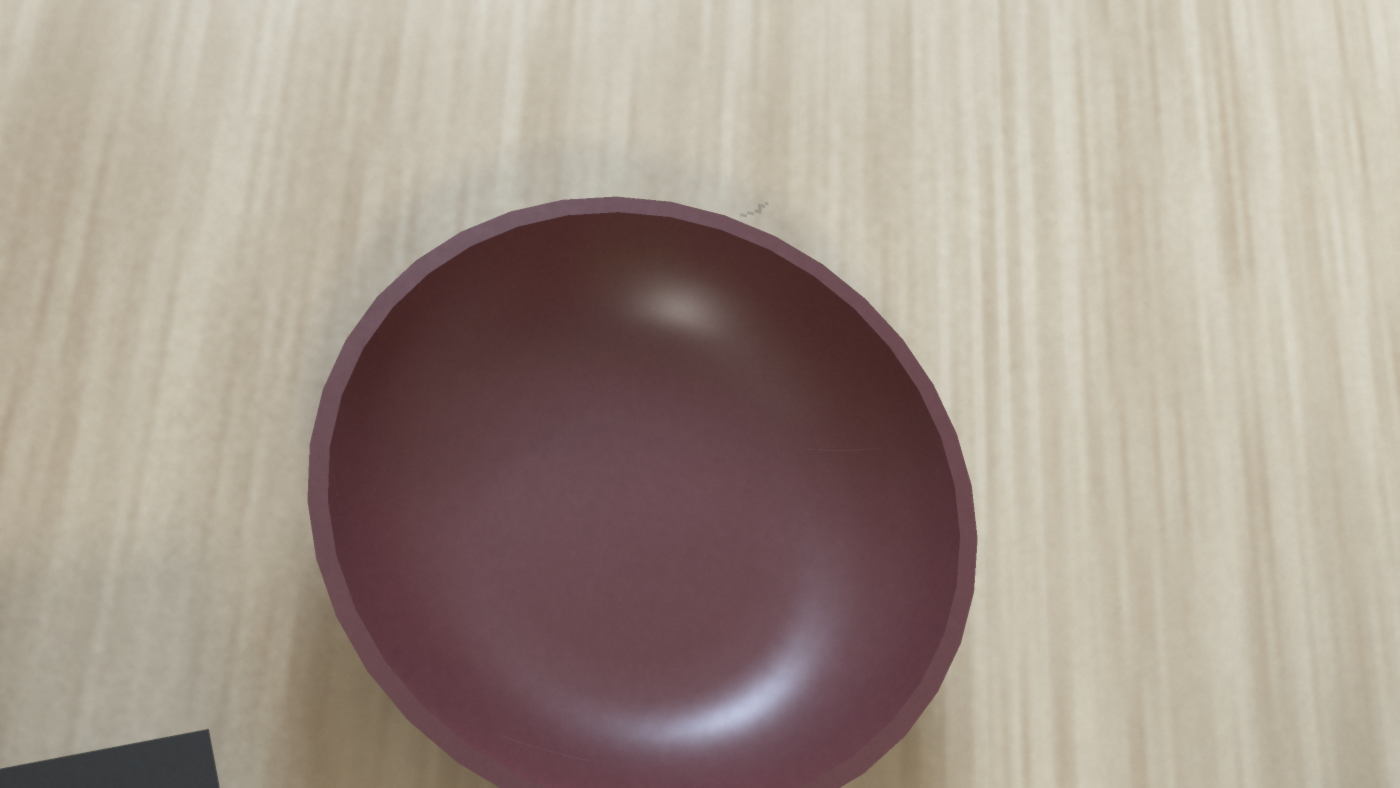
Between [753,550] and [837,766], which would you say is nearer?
[837,766]

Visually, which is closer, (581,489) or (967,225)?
(581,489)

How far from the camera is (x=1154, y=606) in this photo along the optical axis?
0.360 m

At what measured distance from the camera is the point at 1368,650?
1.206 feet

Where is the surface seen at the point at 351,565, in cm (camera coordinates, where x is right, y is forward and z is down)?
(-5.2, 30.8, 2.6)

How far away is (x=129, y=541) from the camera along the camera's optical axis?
319mm

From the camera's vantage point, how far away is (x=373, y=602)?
30.8cm

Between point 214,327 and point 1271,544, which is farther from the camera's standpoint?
point 1271,544

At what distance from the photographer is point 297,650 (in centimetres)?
31.8

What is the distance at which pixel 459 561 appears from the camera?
0.327 metres

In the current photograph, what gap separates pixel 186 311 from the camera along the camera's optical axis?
0.338 metres

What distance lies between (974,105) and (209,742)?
0.671 ft

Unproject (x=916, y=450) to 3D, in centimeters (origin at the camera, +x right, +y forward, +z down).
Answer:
(3.6, 34.1, 0.9)

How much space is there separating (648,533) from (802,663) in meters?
0.033

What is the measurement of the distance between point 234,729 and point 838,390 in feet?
0.372

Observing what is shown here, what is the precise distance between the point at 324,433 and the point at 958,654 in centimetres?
11.3

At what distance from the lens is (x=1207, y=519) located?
371 mm
